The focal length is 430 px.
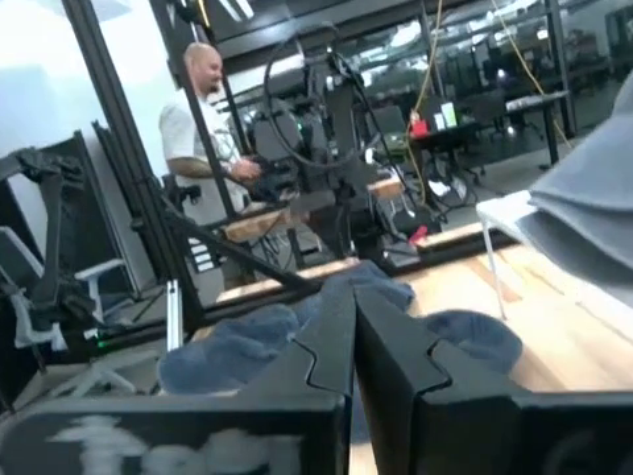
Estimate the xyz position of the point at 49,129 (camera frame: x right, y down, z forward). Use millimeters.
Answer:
(-2207, -889, 3542)

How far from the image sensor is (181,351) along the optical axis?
63.6 cm

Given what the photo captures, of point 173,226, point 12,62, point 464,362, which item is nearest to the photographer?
point 464,362

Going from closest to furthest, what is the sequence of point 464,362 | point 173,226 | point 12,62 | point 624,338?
point 464,362 → point 624,338 → point 173,226 → point 12,62

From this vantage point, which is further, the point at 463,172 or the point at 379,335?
the point at 463,172

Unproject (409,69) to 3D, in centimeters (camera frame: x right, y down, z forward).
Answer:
(92.6, -166.8, 423.4)

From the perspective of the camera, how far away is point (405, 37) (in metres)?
4.19

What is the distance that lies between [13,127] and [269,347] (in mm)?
3878

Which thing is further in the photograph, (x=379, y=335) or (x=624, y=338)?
(x=624, y=338)

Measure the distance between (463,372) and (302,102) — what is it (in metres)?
0.57

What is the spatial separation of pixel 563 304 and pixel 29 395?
3295 mm

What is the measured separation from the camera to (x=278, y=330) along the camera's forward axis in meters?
0.63

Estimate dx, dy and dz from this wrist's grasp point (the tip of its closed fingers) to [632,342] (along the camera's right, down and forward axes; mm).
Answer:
(316, 90, 327)

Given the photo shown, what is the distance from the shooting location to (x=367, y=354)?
8.9cm

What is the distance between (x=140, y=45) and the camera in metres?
3.35

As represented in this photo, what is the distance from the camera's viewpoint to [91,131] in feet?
11.73

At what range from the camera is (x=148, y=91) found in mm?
3410

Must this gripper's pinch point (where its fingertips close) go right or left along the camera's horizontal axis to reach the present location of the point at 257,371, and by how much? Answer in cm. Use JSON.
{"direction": "left", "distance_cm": 8.9}

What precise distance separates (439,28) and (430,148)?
3.781 feet

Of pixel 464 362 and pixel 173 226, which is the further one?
pixel 173 226

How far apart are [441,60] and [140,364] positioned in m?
3.79

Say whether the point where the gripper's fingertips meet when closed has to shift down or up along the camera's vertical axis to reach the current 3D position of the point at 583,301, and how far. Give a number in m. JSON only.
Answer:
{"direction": "down", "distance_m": 0.063}

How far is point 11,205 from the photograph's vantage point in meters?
3.08

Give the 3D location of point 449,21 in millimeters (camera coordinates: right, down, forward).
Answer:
(1294, -2099, 4138)

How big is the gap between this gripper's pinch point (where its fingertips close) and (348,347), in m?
0.04

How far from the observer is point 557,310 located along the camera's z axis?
536 mm

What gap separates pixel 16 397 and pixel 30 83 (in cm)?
242.9
